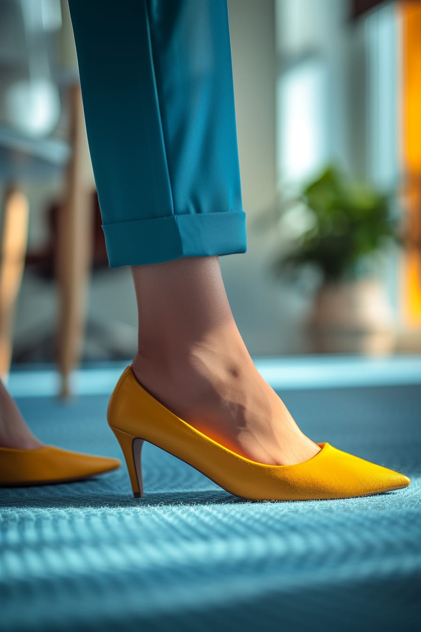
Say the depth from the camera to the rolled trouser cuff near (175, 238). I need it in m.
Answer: 0.790 m
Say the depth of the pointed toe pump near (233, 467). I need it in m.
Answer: 0.785 m
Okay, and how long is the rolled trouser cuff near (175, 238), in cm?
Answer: 11.3 cm
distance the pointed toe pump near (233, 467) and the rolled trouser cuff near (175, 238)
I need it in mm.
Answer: 187 mm
